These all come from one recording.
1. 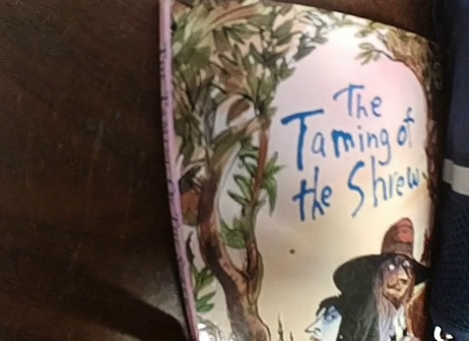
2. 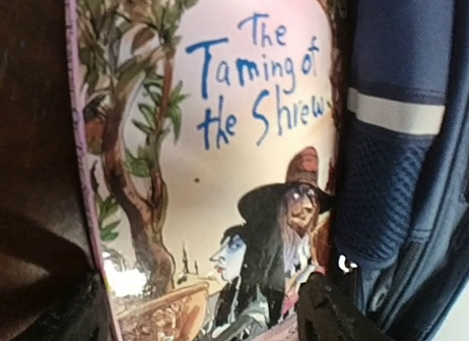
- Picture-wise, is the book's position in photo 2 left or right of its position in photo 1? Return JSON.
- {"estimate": "left"}
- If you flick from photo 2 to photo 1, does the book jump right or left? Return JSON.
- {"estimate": "right"}
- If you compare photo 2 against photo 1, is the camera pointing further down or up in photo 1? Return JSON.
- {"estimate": "up"}
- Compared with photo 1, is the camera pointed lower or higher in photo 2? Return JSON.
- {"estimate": "lower"}
